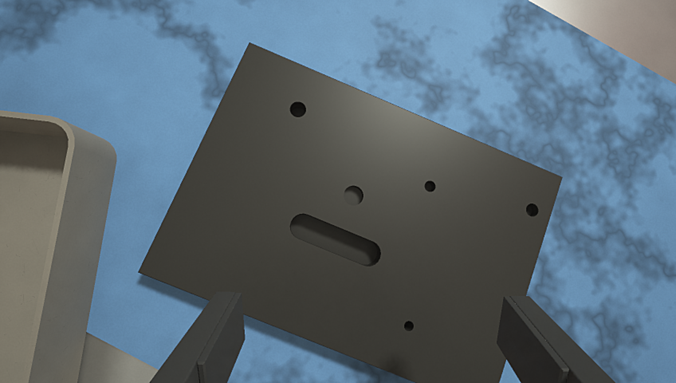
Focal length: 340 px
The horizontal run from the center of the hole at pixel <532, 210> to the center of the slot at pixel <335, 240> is 115 millimetres.
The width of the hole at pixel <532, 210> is 8 millimetres.
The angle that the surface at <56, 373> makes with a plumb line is 0°.
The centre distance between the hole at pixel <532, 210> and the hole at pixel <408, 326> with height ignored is 97 millimetres.
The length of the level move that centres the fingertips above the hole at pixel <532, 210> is 114 millimetres.
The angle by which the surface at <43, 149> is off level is 0°.
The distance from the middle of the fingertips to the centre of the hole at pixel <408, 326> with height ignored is 37 millimetres.
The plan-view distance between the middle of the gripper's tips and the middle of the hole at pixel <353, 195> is 51 millimetres.
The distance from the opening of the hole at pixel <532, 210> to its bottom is 6 millimetres.
